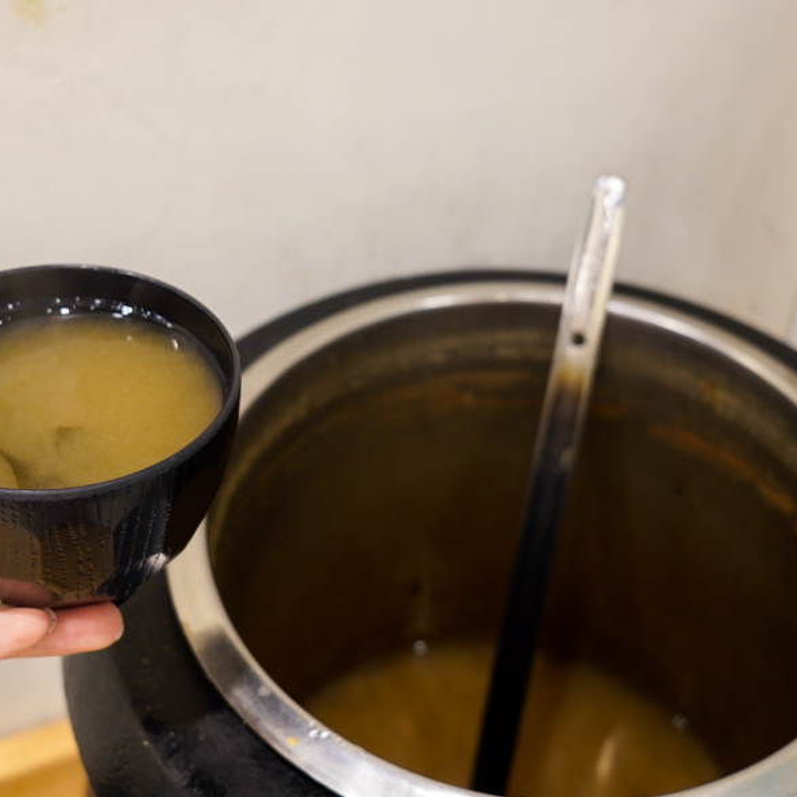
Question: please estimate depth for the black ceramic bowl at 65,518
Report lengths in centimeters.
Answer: 35.3 centimeters

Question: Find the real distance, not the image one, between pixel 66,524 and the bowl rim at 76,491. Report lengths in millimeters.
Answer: 12 millimeters

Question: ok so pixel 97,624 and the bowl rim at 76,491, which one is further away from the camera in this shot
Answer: pixel 97,624

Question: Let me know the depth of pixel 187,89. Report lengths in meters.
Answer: 0.518 meters

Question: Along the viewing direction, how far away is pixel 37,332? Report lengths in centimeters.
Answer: 40.8 centimeters

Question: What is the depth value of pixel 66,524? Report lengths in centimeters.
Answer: 35.5 centimeters

